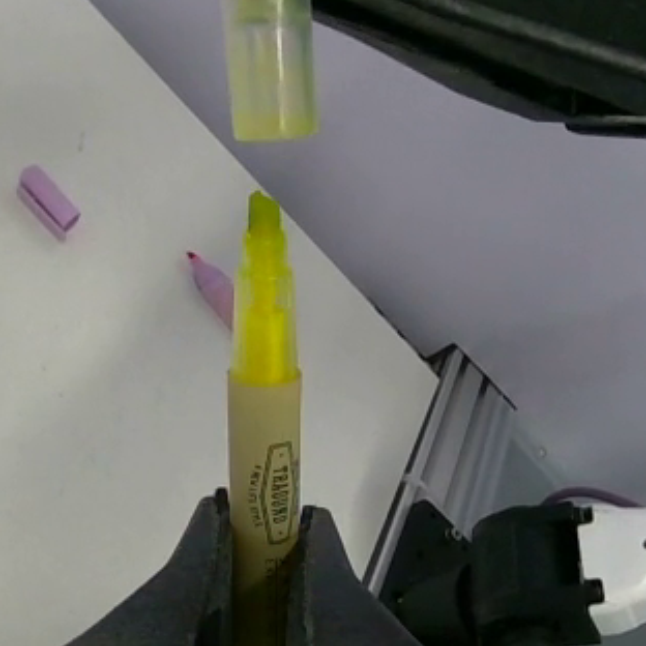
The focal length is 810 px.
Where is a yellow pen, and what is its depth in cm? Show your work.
Position in the image: (263, 377)
Opposite edges: (230, 491), (299, 491)
Apparent span = 299 − 230 = 69 px
True span ≈ 1.0 cm
Depth = focal length × true span ÷ apparent span = 810 × 1.0 ÷ 69 = 11.7 cm
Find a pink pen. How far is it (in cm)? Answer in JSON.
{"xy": [214, 284], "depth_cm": 56.0}
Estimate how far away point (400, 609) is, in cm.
54.1
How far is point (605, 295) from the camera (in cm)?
67.3
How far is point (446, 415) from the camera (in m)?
0.706
